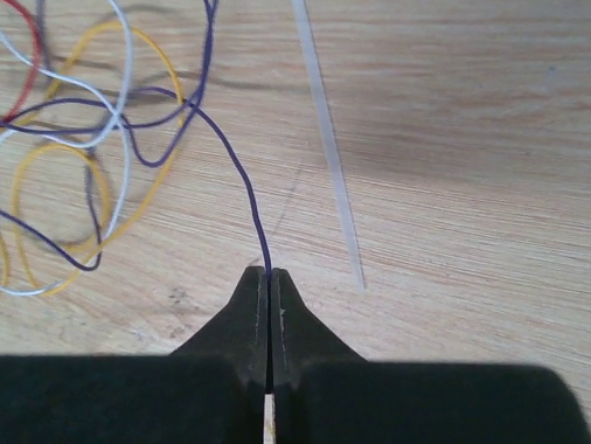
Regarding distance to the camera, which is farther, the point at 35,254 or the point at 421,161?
the point at 35,254

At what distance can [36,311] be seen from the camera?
9.65 inches

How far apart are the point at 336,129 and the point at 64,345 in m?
0.193

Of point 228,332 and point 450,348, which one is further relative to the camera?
point 450,348

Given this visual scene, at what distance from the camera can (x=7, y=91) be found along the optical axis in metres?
0.210

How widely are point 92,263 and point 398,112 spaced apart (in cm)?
16.4

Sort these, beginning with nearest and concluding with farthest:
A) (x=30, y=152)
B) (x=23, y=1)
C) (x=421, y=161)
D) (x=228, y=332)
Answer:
1. (x=228, y=332)
2. (x=421, y=161)
3. (x=23, y=1)
4. (x=30, y=152)

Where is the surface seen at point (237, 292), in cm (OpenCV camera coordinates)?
(-1.6, 1.8, 11.4)

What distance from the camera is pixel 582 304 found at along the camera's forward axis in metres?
0.167

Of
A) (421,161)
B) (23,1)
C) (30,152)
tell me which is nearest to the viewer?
(421,161)

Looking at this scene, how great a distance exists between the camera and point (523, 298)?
17.2 centimetres

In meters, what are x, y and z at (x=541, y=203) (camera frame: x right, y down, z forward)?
(0.086, -0.007, 0.162)

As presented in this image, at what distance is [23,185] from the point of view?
8.78 inches

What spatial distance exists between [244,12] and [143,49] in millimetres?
48

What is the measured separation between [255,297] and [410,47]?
0.106 metres

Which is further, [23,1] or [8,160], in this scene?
[8,160]

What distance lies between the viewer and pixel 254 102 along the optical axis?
179 mm

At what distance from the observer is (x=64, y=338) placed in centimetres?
24.5

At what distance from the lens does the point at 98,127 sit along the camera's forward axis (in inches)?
7.95

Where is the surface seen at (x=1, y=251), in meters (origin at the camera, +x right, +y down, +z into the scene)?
(-0.163, 0.016, 0.240)

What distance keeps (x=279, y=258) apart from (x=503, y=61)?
0.112 meters

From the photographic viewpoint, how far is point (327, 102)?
172 mm

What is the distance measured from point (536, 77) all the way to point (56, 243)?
225 mm
